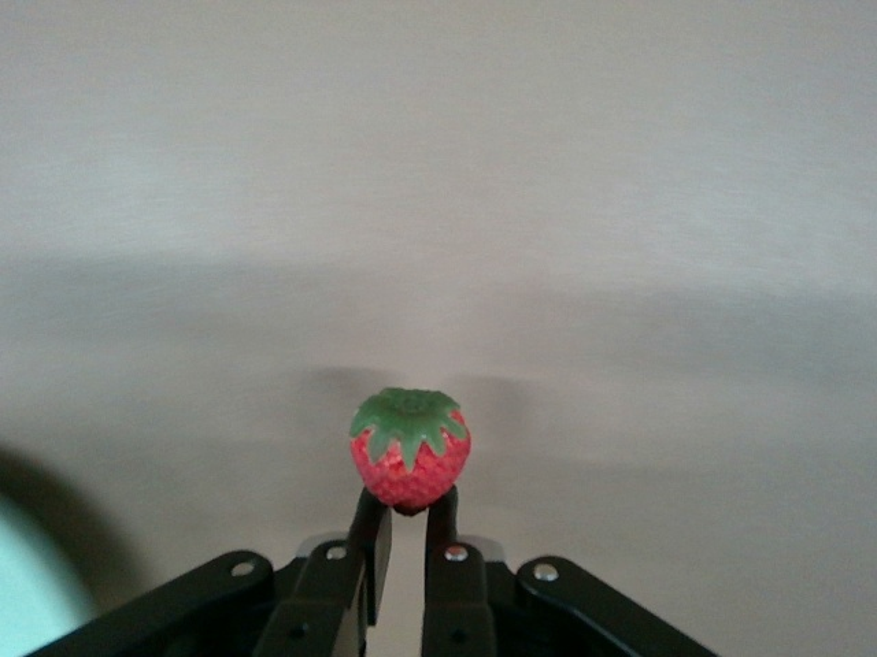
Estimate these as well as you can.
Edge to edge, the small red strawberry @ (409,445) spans 30 mm.
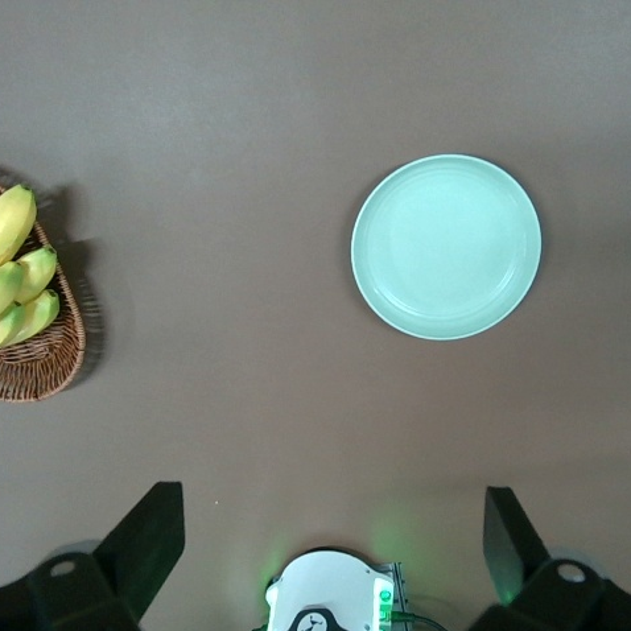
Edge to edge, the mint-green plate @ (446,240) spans 198 mm.
